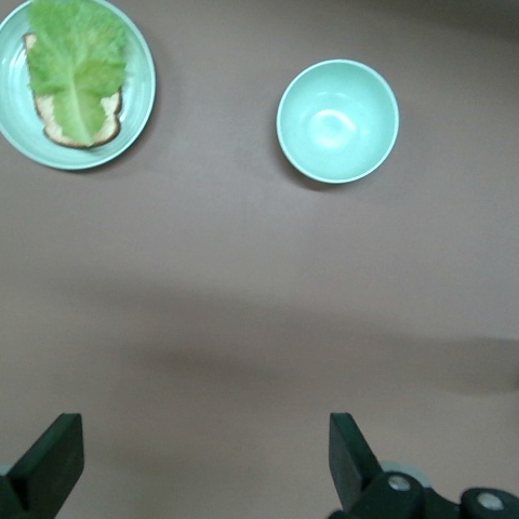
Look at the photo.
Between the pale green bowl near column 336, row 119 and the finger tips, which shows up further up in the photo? the pale green bowl near column 336, row 119
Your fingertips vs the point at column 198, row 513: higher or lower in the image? higher
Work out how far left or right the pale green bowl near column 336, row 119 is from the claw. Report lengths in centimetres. right by 13 centimetres
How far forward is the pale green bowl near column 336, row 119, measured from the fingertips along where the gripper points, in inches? ~14 inches
